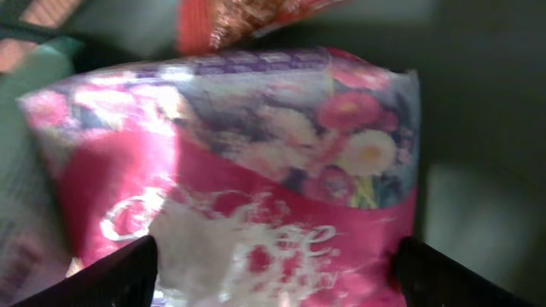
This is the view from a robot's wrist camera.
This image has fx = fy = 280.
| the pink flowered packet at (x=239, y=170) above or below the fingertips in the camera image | above |
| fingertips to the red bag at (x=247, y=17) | 8 centimetres |
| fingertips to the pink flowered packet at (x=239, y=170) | 3 centimetres |
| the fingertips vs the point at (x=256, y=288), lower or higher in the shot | higher |
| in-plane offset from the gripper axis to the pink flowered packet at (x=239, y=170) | left by 1 centimetre and up by 3 centimetres |
